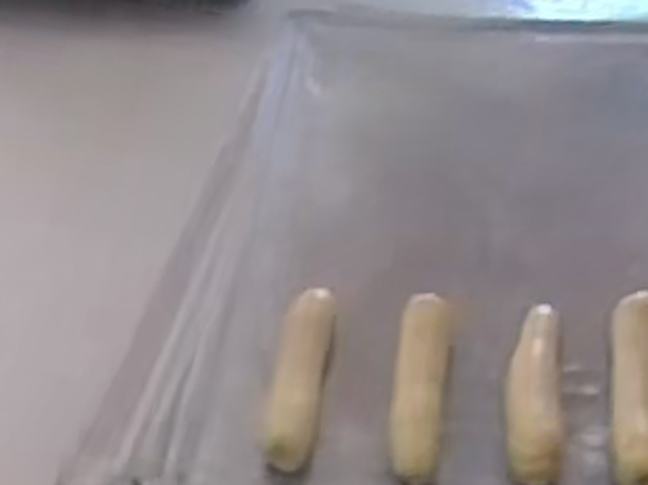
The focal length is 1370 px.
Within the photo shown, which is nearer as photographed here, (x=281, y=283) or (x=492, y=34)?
(x=281, y=283)

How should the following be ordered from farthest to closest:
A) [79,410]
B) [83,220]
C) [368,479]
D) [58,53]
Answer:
1. [58,53]
2. [83,220]
3. [79,410]
4. [368,479]

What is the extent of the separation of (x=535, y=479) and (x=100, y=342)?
10.90 inches

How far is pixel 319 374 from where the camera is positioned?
70.2cm

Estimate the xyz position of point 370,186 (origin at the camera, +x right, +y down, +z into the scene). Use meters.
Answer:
(0.027, -0.033, 0.804)

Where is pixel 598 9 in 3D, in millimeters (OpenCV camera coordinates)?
(217, -185, 1078)

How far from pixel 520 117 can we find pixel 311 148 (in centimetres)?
13.5

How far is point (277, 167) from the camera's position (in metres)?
0.828

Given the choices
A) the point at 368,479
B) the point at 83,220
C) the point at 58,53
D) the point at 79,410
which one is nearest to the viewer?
the point at 368,479

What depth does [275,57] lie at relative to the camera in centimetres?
95.5

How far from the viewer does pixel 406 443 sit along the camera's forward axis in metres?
0.670

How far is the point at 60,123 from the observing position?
100.4cm

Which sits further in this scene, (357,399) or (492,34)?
(492,34)

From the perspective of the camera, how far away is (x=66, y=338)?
2.623ft

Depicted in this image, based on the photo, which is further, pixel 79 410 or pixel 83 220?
pixel 83 220

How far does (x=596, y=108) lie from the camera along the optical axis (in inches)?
34.28

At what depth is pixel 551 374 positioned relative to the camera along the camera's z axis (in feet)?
2.240

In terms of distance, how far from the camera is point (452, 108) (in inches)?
33.89

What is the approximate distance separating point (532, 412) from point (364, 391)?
0.092 m

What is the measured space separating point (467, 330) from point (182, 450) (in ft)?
0.528

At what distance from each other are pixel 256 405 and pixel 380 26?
39.5 centimetres

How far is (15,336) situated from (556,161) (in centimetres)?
33.8

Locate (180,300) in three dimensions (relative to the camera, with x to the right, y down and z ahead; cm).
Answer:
(-8.0, 3.2, 76.7)
